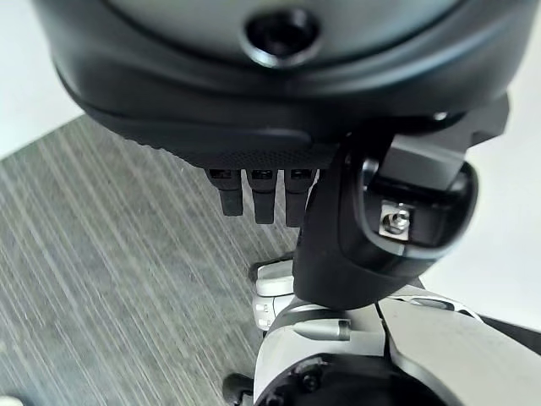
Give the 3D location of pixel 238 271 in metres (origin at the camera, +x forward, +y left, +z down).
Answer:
(0.598, 0.102, 0.139)

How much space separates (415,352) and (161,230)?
59.9 centimetres

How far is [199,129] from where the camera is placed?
0.060 metres

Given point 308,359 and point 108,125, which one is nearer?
point 108,125

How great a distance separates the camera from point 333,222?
69 mm

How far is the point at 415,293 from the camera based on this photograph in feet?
0.437

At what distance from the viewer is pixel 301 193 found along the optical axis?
0.433 ft

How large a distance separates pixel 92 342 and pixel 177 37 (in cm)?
73.1

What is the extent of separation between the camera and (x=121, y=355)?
0.567 m

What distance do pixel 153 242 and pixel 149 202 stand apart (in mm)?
92

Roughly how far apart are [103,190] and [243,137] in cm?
65.9

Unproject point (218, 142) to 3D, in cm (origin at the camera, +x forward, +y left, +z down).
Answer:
(6.6, 1.7, -1.8)

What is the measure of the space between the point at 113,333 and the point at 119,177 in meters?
0.353

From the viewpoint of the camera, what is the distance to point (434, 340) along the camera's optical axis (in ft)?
0.299

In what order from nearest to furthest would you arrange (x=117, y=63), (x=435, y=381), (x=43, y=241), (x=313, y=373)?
(x=117, y=63) < (x=435, y=381) < (x=313, y=373) < (x=43, y=241)

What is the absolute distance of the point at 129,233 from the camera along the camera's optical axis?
585 millimetres

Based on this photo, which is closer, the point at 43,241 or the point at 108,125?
the point at 108,125

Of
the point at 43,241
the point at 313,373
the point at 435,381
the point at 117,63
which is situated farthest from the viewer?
the point at 43,241

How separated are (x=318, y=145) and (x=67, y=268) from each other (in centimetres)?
71.6

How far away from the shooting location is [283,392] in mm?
93

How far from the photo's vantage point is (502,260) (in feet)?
1.131

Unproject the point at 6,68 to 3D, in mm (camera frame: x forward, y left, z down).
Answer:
(415, 465, -242)

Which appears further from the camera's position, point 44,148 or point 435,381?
point 44,148
